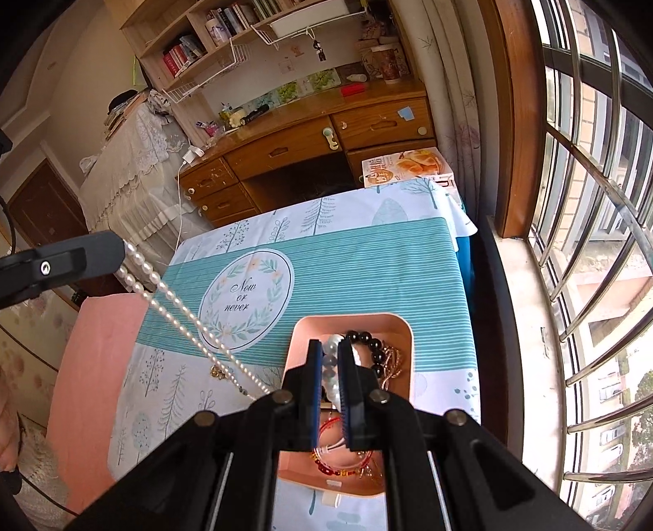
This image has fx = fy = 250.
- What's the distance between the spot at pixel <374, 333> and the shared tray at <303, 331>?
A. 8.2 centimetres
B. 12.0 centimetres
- A
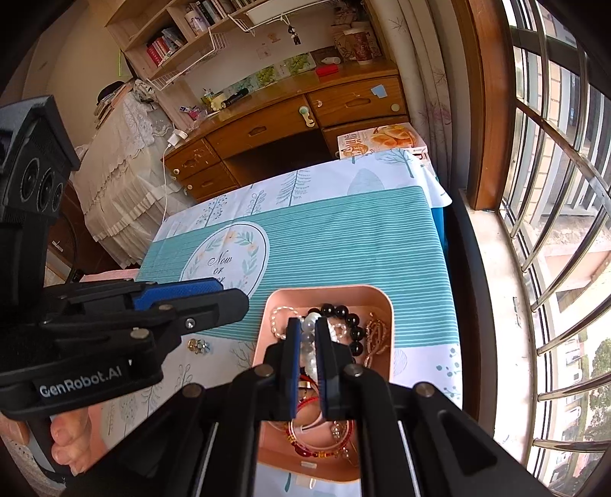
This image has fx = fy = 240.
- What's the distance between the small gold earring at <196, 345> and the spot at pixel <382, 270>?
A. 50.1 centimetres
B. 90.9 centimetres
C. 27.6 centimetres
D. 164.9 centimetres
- C
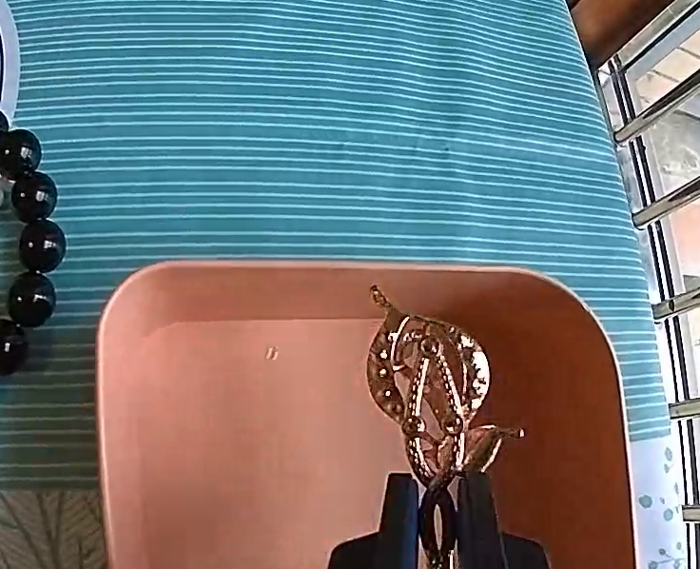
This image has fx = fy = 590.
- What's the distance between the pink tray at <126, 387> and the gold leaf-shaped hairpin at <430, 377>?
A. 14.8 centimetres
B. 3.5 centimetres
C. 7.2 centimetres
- C
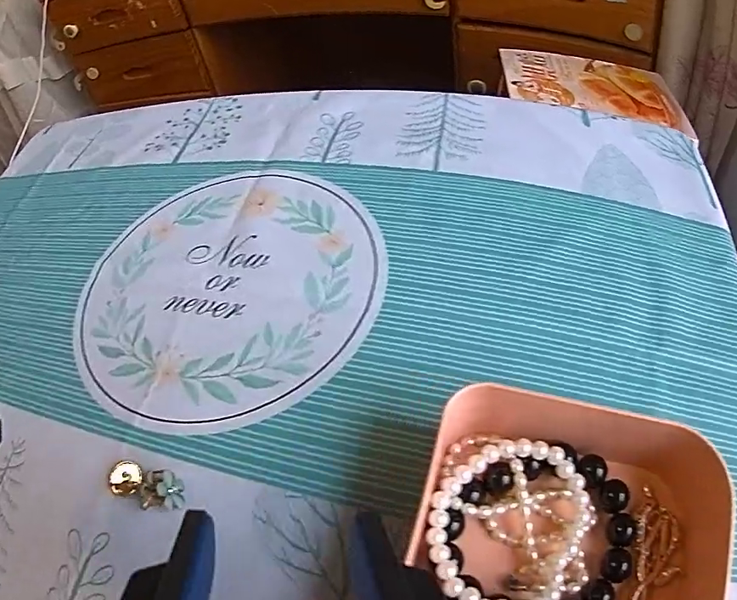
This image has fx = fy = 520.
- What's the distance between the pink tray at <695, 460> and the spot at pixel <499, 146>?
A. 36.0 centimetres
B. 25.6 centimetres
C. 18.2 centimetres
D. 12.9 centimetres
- B
